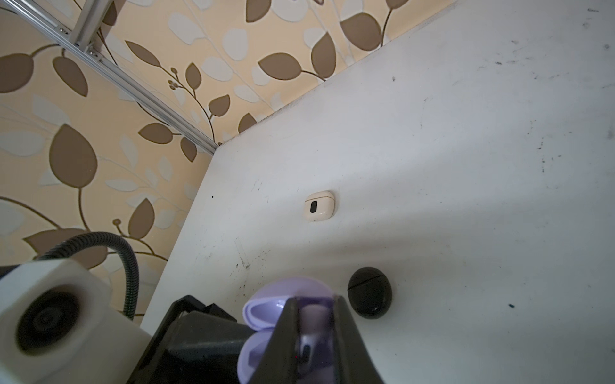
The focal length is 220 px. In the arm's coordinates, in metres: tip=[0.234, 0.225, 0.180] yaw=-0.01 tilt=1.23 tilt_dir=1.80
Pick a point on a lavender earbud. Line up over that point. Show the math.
Lavender earbud: at (309, 335)
Where the gripper would land: (312, 309)
Error right in the image ~ 0.003 m
Error up in the image ~ -0.010 m
Image right, in the arm's axes = (cos(yaw), sin(yaw)) = (cos(-0.01), sin(-0.01)) = (1.000, -0.010)
Image up, in the arm's axes = (-sin(yaw), cos(yaw)) = (0.010, 1.000)
Move = error right * image right + error up * image up = 0.003 * (1.000, -0.010) + (-0.010) * (0.010, 1.000) = (0.003, -0.010) m
Target = tip + move = (0.234, 0.225) + (0.003, -0.010) = (0.237, 0.215) m
Length of the move = sqrt(0.003**2 + (-0.010)**2) = 0.010 m
Lined up already (within 0.02 m)? 0.010 < 0.02, so yes
